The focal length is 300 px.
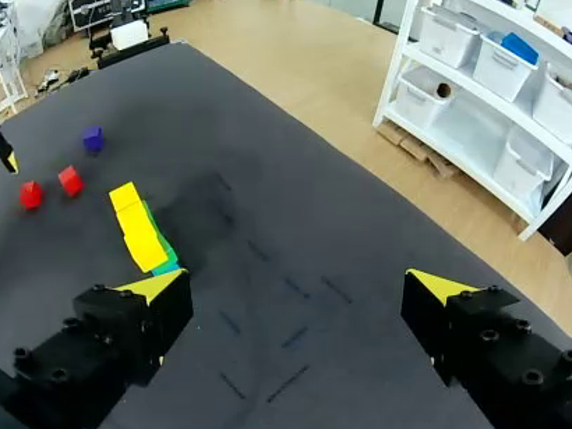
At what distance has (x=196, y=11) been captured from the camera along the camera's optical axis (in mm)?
2695

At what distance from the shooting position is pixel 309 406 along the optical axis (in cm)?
25.9

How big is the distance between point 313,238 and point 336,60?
219.5 centimetres

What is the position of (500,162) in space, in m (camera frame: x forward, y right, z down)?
(1.190, 1.079, -0.228)

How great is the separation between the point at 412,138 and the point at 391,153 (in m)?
0.16

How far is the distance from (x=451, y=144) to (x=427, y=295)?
157.1cm

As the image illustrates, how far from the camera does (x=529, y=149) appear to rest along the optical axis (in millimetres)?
1130

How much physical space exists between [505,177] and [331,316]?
1382mm

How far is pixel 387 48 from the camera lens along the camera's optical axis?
7.842ft

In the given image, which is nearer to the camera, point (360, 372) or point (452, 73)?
point (360, 372)

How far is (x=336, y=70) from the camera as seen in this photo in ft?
6.67

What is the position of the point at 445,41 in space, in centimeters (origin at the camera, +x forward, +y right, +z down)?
(103.2, 73.1, -77.7)

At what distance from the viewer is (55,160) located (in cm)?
41.7

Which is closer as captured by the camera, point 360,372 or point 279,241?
point 360,372

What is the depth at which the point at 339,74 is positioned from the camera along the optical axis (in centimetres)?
200.5

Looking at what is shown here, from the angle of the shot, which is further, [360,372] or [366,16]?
[366,16]

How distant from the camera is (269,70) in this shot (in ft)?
6.48

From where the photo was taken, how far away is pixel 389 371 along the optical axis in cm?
28.1

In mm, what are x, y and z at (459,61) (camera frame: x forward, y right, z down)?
(1050, 800, -682)

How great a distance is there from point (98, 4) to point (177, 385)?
10.187 ft

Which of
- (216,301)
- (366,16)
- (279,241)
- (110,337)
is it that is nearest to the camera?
(110,337)

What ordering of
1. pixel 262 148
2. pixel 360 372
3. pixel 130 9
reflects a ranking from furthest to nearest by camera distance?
pixel 130 9, pixel 262 148, pixel 360 372

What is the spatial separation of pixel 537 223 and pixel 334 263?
1417 mm
